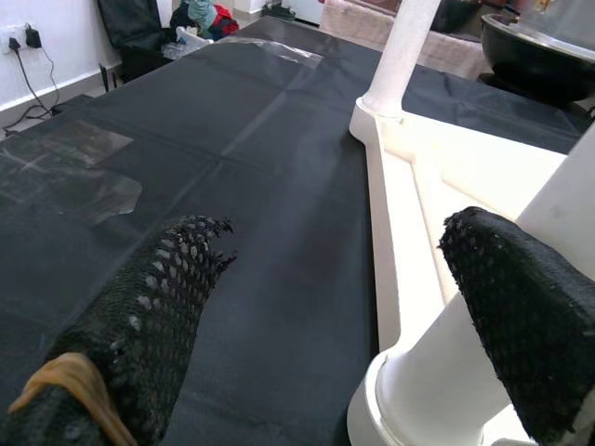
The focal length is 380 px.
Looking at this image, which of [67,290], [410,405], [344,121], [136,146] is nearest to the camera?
[410,405]

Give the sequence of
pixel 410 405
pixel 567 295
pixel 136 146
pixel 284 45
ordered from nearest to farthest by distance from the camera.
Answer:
1. pixel 567 295
2. pixel 410 405
3. pixel 136 146
4. pixel 284 45

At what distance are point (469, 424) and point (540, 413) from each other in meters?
0.08

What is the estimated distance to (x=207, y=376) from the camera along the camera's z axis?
7.16 inches

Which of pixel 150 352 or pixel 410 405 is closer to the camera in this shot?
pixel 150 352

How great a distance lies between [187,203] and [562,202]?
9.37 inches

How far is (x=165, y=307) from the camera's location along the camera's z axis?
68mm

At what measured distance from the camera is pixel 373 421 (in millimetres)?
146

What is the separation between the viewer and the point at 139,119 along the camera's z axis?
348mm

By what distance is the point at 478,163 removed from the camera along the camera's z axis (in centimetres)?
36.7

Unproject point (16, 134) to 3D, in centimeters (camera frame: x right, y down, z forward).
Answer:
(-22.7, -6.8, 29.4)

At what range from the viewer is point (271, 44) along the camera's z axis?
23.98 inches

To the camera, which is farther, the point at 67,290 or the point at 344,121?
the point at 344,121

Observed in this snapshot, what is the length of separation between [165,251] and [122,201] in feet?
0.69

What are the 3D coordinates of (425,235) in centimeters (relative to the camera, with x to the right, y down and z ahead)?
(10.0, 1.2, 30.6)

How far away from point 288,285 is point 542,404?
0.18m

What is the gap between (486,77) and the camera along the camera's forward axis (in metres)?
0.90

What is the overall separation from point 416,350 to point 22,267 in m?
0.21

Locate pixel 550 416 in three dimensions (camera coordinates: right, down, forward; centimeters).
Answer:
(4.0, 3.2, 6.2)

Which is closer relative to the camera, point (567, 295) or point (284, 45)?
point (567, 295)

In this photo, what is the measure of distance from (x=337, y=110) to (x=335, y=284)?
28.5 centimetres

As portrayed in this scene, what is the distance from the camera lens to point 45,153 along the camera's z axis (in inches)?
11.08

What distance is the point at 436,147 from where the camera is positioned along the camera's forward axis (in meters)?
0.38
